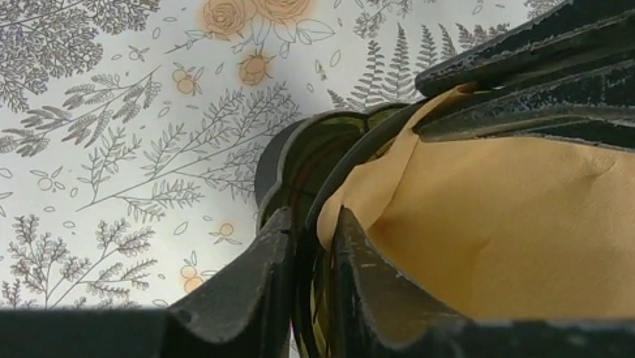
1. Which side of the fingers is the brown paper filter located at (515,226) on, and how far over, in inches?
right: 2.5 in
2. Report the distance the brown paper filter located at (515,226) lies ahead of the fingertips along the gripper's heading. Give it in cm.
0.6 cm
